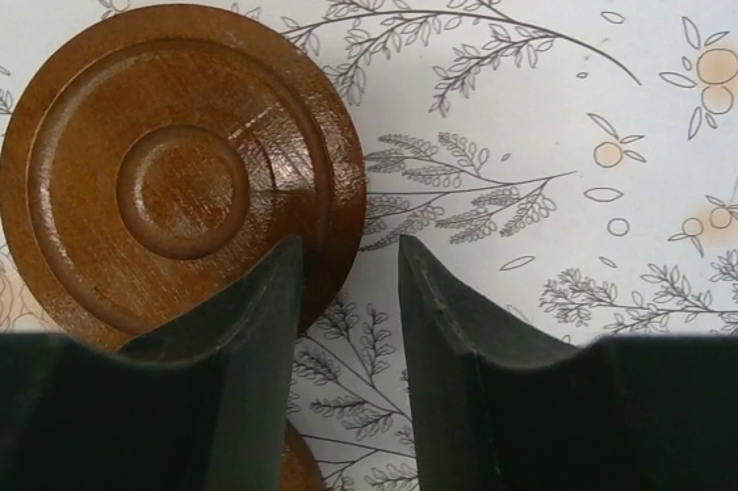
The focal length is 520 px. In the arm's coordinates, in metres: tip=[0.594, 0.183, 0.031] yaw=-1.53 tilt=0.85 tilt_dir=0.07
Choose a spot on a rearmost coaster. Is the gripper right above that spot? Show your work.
Rearmost coaster: at (185, 183)
Going straight down, the gripper lands at: (350, 246)
Error right in the picture ≈ -0.048 m
Error up in the picture ≈ 0.018 m
Picture right, in the arm's axes = (cos(yaw), sin(yaw)) = (cos(-1.53), sin(-1.53)) = (0.041, -0.999)
Picture up, in the arm's axes = (-sin(yaw), cos(yaw)) = (0.999, 0.041)
Move = error right × picture right + error up × picture up = -0.048 × (0.041, -0.999) + 0.018 × (0.999, 0.041) = (0.016, 0.049) m
Target = tip + move = (0.594, 0.183) + (0.016, 0.049) = (0.610, 0.232) m
Length of the move = √(0.016² + 0.049²) = 0.052 m
Lined up (within 0.02 m)? 0.052 ≥ 0.02, so no
